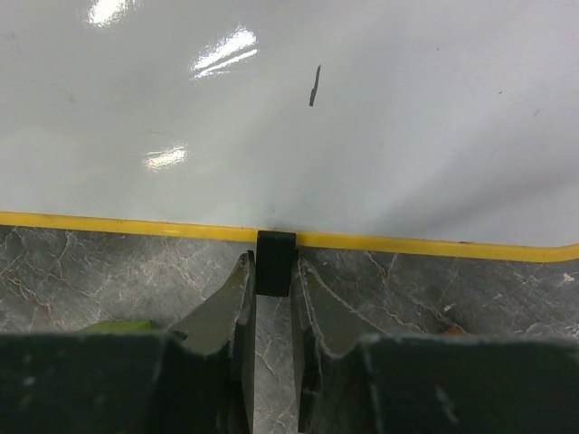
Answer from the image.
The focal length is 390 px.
Prompt: farther from camera: the surface at <325, 375> than the surface at <437, 215>?
Response: No.

Prompt: Any idea how far the clip at <274, 249> is from the surface at <480, 135>?
Response: I get 8.5 centimeters.

Prompt: Is the clip at <274, 249> nearer the camera than the surface at <440, 316>, or is it the reverse?
Response: The clip at <274, 249> is nearer the lens.

Prompt: Tell me if the surface at <233, 97> is nearer to the camera than 36 centimeters.
Response: Yes.

Prompt: Say the depth of the surface at <170, 33>.
Response: Roughly 14.4 centimeters.

Prompt: Quick one: depth of the surface at <423, 44>?
Response: I'd say 13.6 centimeters.

Prompt: what is distance between the surface at <437, 215> and the surface at <423, 44>
Response: roughly 6.2 centimeters

